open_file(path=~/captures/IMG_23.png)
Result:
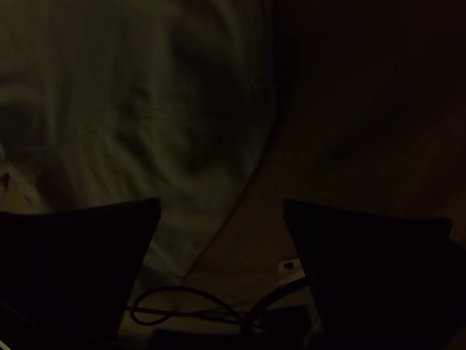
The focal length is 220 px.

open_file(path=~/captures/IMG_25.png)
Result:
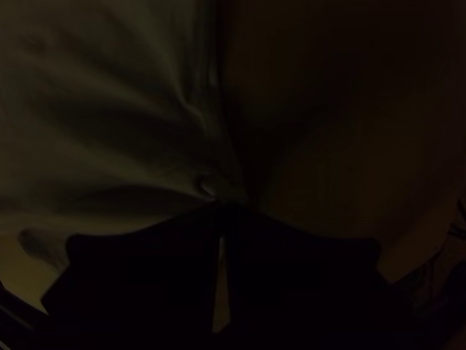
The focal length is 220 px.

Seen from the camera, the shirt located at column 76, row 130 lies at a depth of 118 millimetres.
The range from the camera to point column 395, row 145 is 143 millimetres.
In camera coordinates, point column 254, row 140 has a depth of 131 millimetres.
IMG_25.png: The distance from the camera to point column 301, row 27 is 106 millimetres.
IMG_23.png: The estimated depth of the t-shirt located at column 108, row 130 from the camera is 113 millimetres.
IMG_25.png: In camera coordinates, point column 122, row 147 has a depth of 110 millimetres.
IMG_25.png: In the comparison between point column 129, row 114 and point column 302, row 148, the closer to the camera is point column 129, row 114.
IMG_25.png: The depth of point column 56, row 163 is 124 millimetres.
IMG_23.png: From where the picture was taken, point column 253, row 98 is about 102 millimetres away.
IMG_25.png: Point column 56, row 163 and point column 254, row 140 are 141 millimetres apart.
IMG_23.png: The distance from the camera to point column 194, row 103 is 104 millimetres.
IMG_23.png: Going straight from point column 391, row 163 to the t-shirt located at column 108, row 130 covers 181 millimetres.
